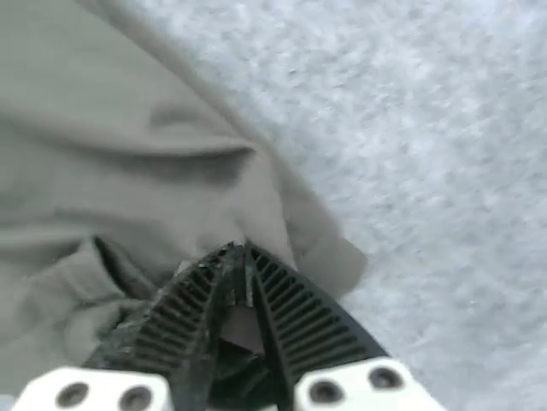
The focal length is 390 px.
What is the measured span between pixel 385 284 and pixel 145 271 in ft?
0.356

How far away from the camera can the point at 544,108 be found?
0.161 meters

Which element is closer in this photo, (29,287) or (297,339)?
(297,339)

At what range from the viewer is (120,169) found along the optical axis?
14.9cm

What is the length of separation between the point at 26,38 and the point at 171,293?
10.4 cm

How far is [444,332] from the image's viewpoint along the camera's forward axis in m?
0.193

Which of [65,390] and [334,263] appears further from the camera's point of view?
[334,263]

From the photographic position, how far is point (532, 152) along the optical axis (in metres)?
0.167

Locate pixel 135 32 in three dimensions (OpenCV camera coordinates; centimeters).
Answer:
(-4.8, -6.0, 14.0)

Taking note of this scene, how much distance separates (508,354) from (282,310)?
0.531 feet

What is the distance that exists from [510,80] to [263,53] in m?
0.100

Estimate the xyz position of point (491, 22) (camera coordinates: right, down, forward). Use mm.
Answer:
(86, -69, 150)

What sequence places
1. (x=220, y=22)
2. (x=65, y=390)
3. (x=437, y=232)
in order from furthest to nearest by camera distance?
(x=437, y=232)
(x=220, y=22)
(x=65, y=390)

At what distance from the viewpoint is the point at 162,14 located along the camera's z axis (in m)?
0.143

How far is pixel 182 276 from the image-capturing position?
0.112m

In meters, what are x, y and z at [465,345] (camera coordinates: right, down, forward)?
(0.098, 0.072, 0.195)

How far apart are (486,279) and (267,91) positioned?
0.135m

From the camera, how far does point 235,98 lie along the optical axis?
0.152 meters

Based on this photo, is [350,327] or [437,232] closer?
[350,327]

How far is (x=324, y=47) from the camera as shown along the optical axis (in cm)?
14.9

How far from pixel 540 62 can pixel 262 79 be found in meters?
0.112

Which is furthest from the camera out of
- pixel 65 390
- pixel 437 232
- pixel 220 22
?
pixel 437 232

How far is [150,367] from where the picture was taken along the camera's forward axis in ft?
0.265
